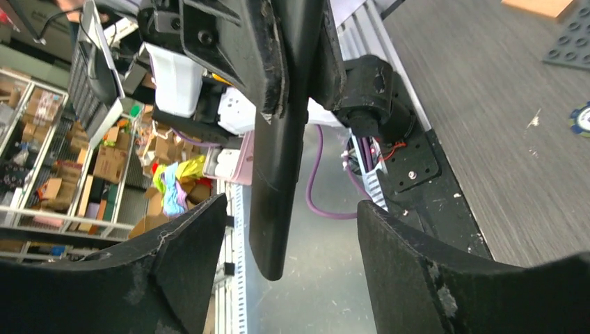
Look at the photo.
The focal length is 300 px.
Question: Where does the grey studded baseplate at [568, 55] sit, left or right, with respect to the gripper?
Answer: right

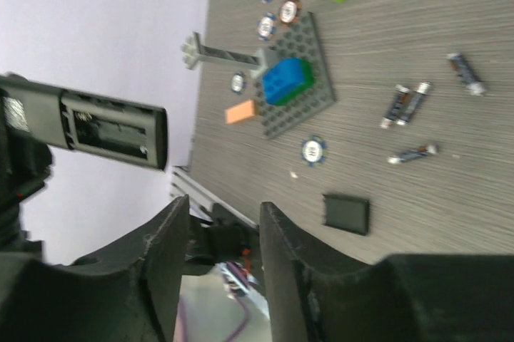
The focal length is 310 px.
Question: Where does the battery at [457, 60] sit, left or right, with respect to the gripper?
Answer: right

